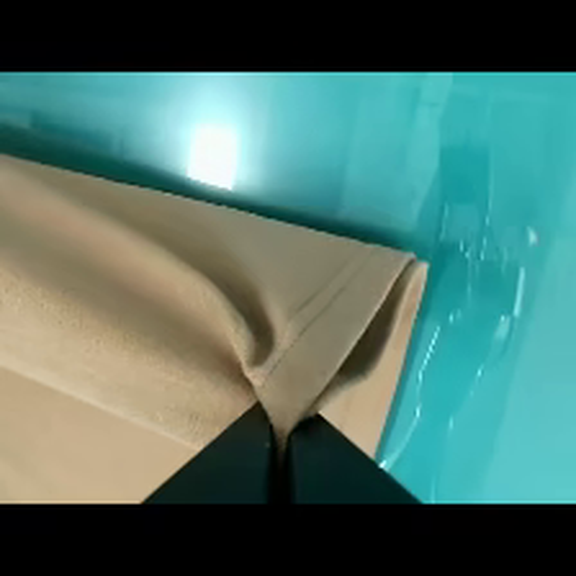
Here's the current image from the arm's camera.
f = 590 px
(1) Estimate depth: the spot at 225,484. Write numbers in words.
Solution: eleven centimetres
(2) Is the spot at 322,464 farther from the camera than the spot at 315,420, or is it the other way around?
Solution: the spot at 315,420
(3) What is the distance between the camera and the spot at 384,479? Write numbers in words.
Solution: eleven centimetres
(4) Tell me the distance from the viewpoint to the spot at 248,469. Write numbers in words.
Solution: twelve centimetres
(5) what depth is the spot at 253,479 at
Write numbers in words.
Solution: eleven centimetres
